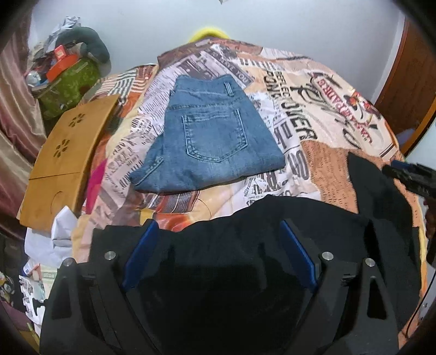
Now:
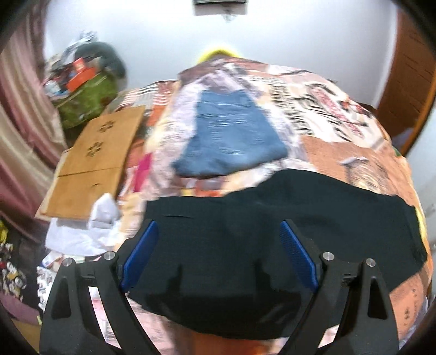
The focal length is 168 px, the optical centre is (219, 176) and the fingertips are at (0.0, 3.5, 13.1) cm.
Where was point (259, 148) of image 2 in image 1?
[243, 155]
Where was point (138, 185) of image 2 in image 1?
[89, 203]
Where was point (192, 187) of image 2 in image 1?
[153, 206]
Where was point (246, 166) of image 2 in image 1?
[225, 180]
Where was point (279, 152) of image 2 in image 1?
[271, 162]
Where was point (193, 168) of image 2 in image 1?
[154, 182]
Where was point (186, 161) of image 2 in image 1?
[146, 172]
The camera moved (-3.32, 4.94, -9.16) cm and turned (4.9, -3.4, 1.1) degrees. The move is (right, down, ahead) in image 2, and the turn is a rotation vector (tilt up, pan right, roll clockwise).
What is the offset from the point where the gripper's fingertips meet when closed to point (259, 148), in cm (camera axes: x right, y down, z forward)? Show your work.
In image 1: (243, 155)
Lens distortion: small
With the camera's turn undone = (243, 155) rotated by (-4.9, 3.4, -1.1) degrees = (253, 169)
Parallax in y = 169 − 148 = 21 px
Pixels from centre = 169 − 176 = -7 px
Depth = (focal length × move down − pixels from centre × move ahead) ÷ parallax = (168 × 4.94 − (-7) × (-9.16)) ÷ 21 = (829.92 − 64.12) ÷ 21 = 765.8 ÷ 21 = 36.5 cm
Right of the camera ≈ 8.9 cm
Down from the camera ≈ -6.1 cm
Offset = (right, down, depth) − fingertips = (8.9, -6.1, 36.5) − (0.0, 3.5, 13.1) = (8.9, -9.6, 23.4) cm
If I closed now, would that point be between the fingertips? no
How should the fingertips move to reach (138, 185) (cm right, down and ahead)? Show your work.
In image 1: (89, 203)
Lens distortion: too large to triangulate
Estimated depth ≈ 30.9 cm
Right of the camera ≈ -16.2 cm
Down from the camera ≈ 1.8 cm
Offset = (right, down, depth) − fingertips = (-16.2, 1.8, 30.9) − (0.0, 3.5, 13.1) = (-16.2, -1.7, 17.8) cm
If I closed now, would that point be between the fingertips? no
